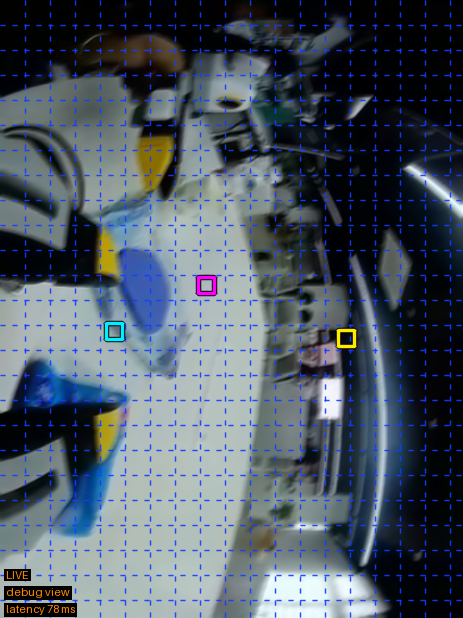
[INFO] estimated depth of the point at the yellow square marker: 200.8 inches
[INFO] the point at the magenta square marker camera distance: 18.8 inches
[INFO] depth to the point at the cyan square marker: 8.8 inches
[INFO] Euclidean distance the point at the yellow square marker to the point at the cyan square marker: 226.0 inches
